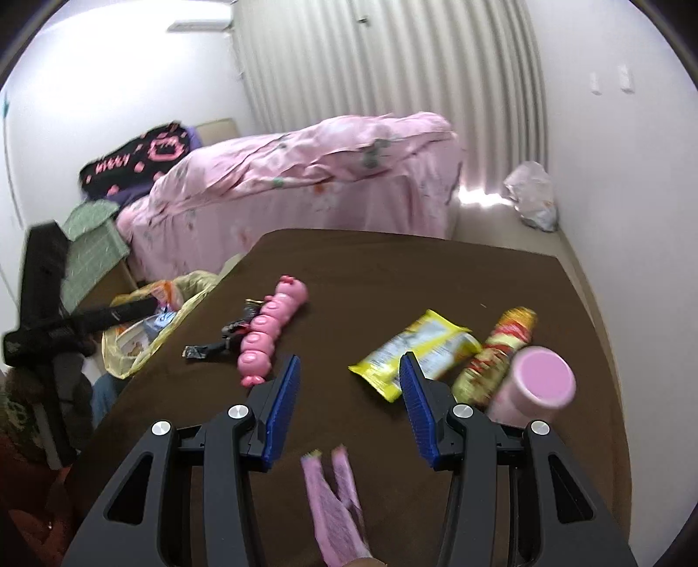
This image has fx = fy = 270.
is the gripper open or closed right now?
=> the gripper is open, with a wide gap between its fingers.
Of the white plastic bag at (532, 196) and pixel (389, 433), which one is farther from the camera?
=> The white plastic bag at (532, 196)
Estimate the true distance between pixel (277, 87) and the white plastic bag at (532, 196). (Unit: millimeters)
=> Roughly 2487 mm
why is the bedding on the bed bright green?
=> it isn't green, it's pink
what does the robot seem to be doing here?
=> it looks like it's picking up or tidying small items on a dark brown table.
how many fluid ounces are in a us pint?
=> there are 16 fluid ounces in a us pint.
